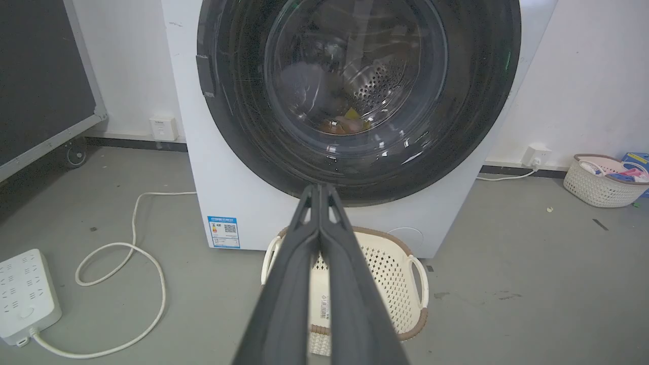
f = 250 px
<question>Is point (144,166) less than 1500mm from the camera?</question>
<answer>yep</answer>
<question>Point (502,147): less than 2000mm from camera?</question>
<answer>yep</answer>
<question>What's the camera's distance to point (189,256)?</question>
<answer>about 655mm</answer>
